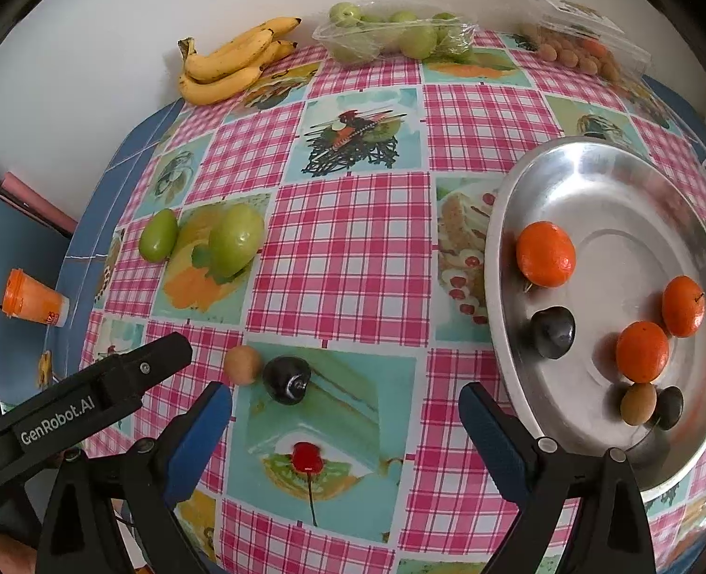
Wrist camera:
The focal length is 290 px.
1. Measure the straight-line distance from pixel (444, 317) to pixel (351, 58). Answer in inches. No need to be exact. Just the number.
12
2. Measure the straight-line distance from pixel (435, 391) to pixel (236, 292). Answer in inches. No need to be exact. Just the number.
6
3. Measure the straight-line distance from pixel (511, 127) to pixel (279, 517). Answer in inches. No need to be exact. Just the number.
13
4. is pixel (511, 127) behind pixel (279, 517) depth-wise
Yes
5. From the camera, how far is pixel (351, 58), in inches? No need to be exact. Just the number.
10
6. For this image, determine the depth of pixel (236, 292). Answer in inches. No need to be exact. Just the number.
8
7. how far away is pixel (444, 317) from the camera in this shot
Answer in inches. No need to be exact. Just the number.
6
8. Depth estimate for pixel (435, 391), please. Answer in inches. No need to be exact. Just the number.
6
